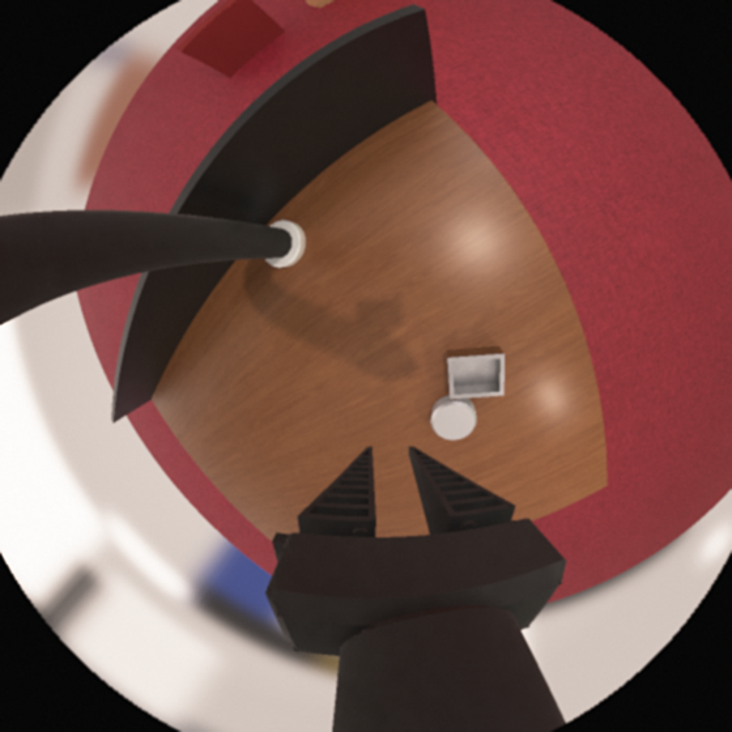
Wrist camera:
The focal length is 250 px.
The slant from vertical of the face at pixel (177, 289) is 0°.
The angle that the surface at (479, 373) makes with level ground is 0°.
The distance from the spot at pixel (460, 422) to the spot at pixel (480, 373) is 9.5 centimetres.
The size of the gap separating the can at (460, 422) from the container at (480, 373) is 1.1 centimetres.
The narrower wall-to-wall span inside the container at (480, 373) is 5.9 centimetres.
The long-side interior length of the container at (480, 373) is 7.9 centimetres.
